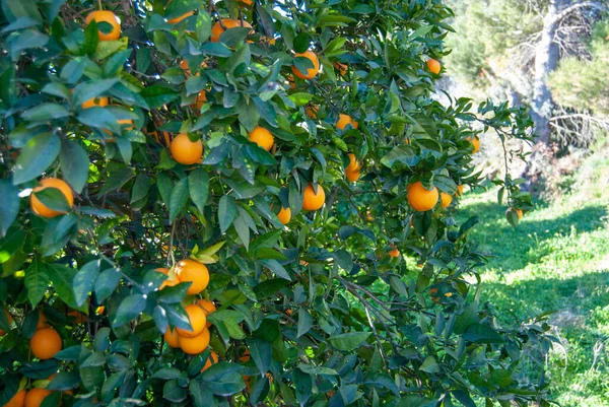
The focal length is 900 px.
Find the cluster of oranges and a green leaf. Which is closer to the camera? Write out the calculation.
Cluster of oranges: at (193, 310), depth ≈ 177.4 cm
Green leaf: at (74, 164), depth ≈ 148.9 cm
Compare the depths: 148.9 < 177.4
Closer: green leaf
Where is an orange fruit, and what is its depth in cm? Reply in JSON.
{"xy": [45, 208], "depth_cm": 154.0}
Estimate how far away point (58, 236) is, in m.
1.522
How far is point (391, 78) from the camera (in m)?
2.351
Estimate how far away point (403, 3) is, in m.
2.600
